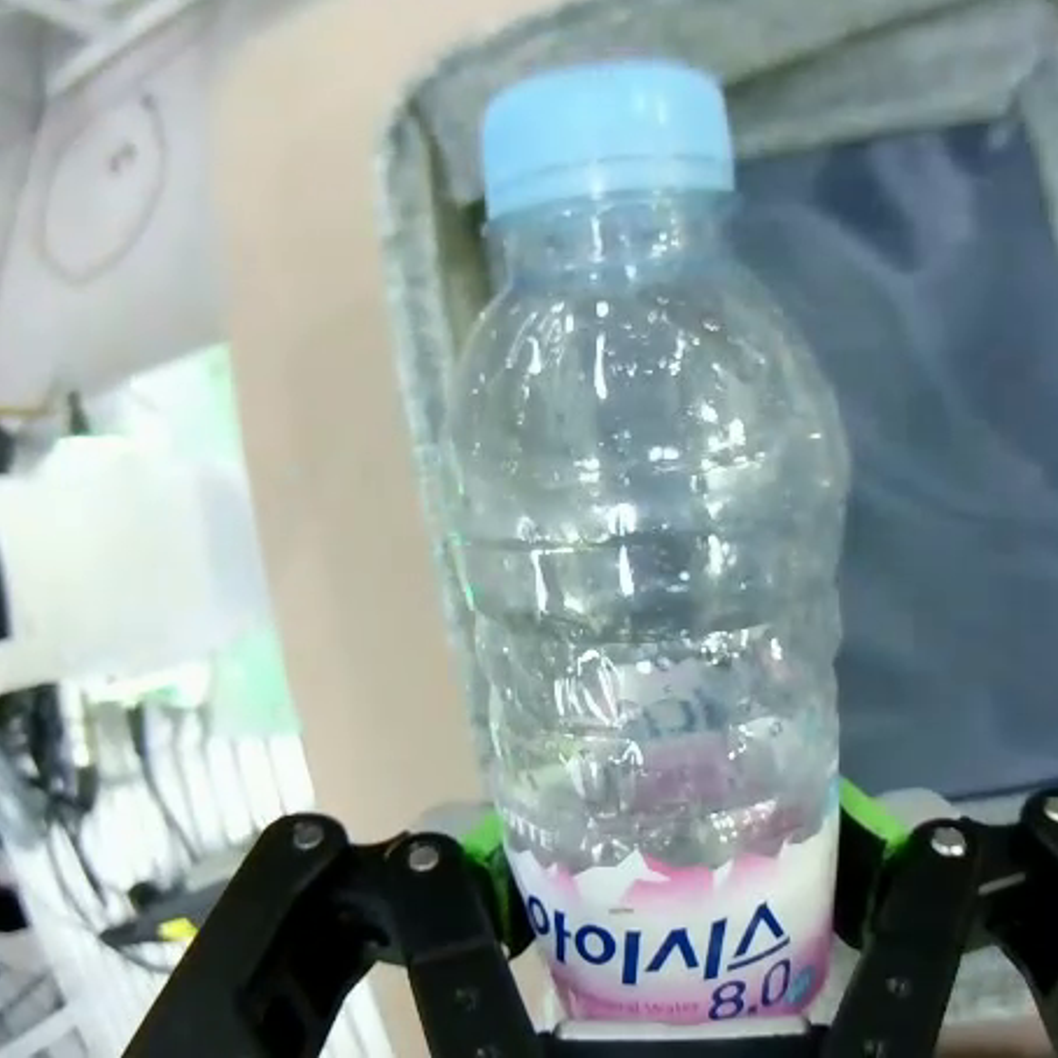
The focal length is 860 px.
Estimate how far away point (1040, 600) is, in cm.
24.2
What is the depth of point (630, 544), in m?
0.084
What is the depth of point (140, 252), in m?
1.405
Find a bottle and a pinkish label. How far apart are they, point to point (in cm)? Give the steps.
Bottle: pixel (649, 453), depth ≈ 8.4 cm
Pinkish label: pixel (644, 940), depth ≈ 8.9 cm
Gap across the image ≈ 5.4 cm
Depth gap = 8.9 - 8.4 = 0.5 cm
Straight-line distance = sqrt(gap across the image^2 + depth gap^2) = sqrt(5.4^2 + 0.5^2) = 5.4 cm
